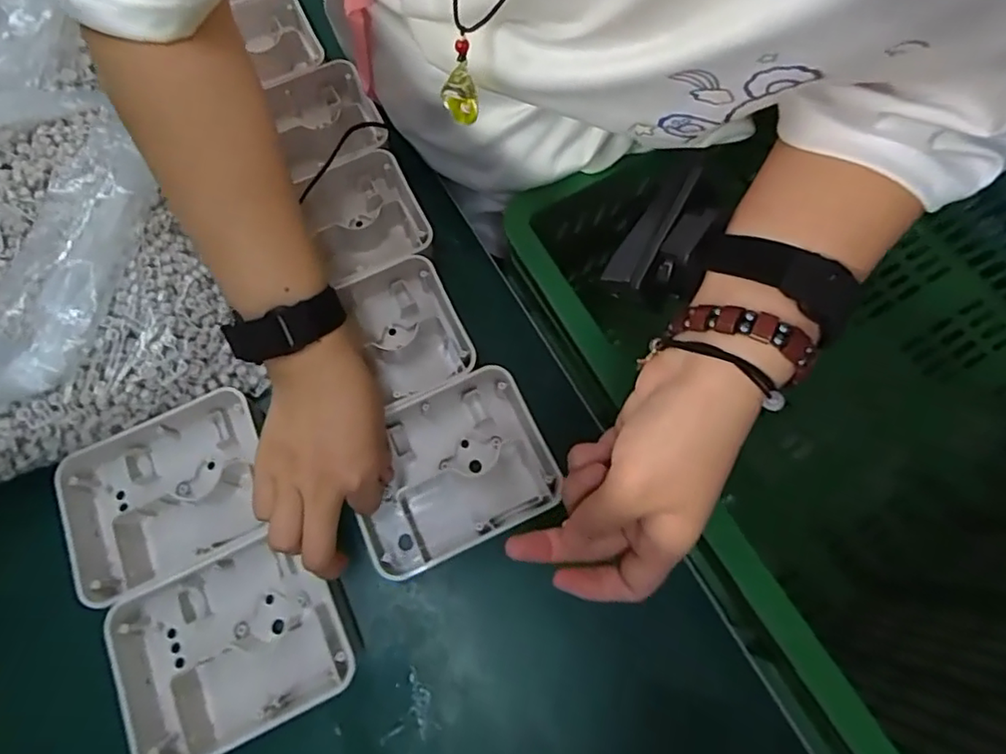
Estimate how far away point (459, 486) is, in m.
0.37
